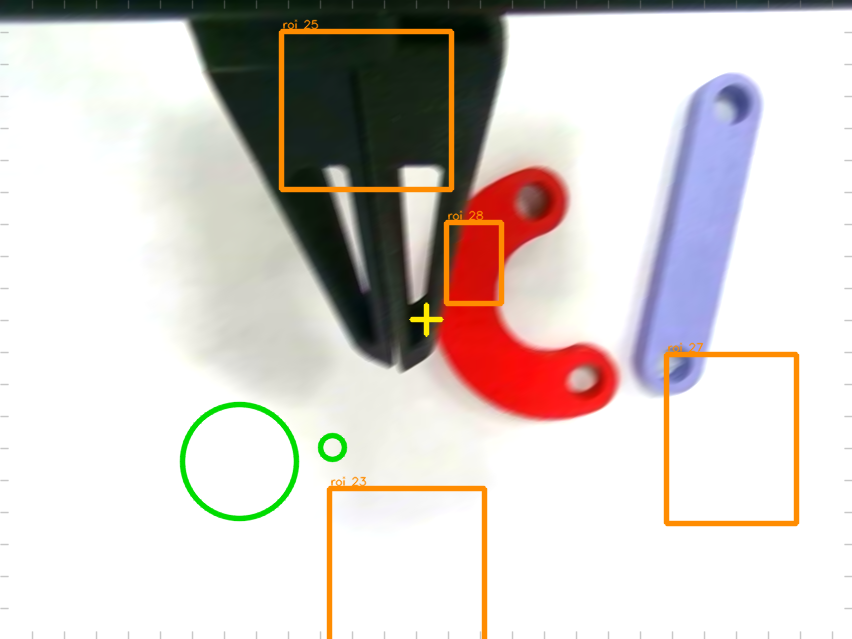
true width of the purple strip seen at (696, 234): 2 cm
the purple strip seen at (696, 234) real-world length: 9 cm
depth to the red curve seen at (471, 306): 15 cm
